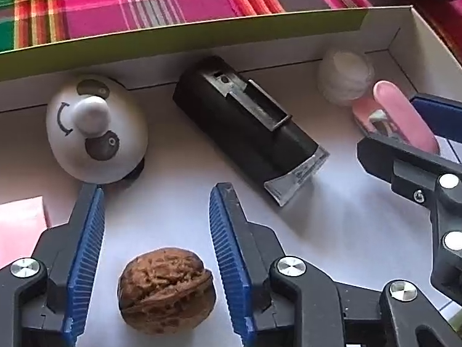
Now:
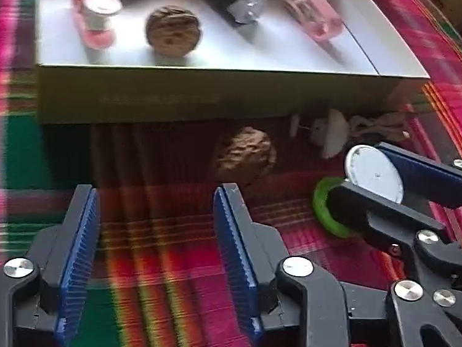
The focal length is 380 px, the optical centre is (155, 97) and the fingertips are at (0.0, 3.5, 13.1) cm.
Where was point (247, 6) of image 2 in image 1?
[296, 178]
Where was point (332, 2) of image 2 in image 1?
[414, 77]
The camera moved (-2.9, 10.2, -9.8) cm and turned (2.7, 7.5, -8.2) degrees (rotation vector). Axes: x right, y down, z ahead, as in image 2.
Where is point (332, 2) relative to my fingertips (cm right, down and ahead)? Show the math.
Match in image 1: (414, 77)
Lens distortion: too large to triangulate
Estimated depth ≈ 29.6 cm
Right of the camera ≈ 15.4 cm
Down from the camera ≈ -8.3 cm
From the fingertips = (right, down, depth) − fingertips = (15.4, -8.3, 29.6) − (0.0, 3.5, 13.1) = (15.4, -11.8, 16.5) cm
Between the fingers? no
